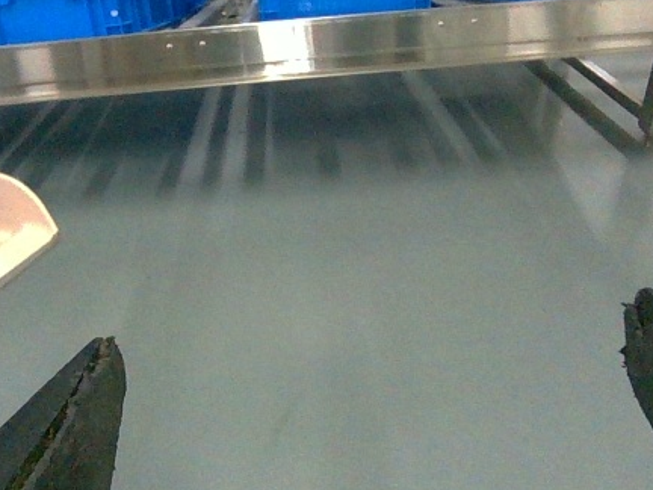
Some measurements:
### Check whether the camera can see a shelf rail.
yes

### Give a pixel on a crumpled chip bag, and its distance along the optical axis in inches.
crumpled chip bag not found

